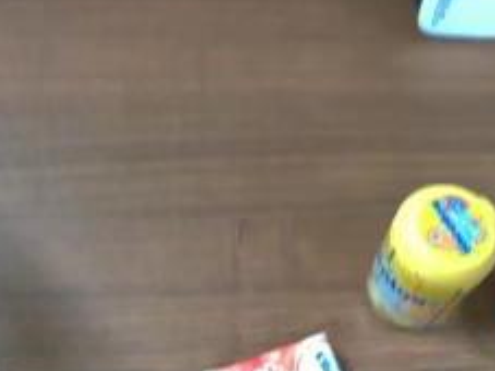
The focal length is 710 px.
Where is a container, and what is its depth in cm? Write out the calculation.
Position in the image: (439, 249)
Edge pixels: (388, 234), (479, 281)
Size in pixels = √((479 − 388)² + (281 − 234)²) = 102 px
Physical size ≈ 5.2 cm
Distance from the camera = focal length × physical size ÷ size in pixels = 710 × 5.2 ÷ 102 = 36.2 cm
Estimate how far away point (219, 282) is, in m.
0.427
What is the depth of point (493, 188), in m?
0.493
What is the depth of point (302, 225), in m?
0.455
